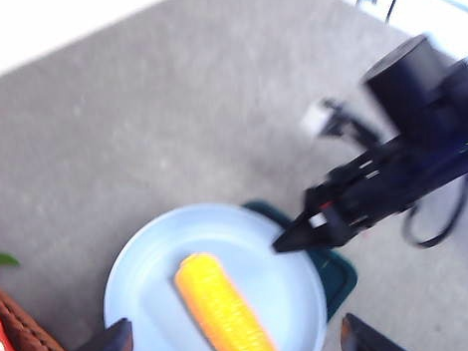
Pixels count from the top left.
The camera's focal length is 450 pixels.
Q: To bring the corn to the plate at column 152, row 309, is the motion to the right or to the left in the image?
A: Left
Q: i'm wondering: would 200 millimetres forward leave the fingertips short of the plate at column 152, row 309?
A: Yes
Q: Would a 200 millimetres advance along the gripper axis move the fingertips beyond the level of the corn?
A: No
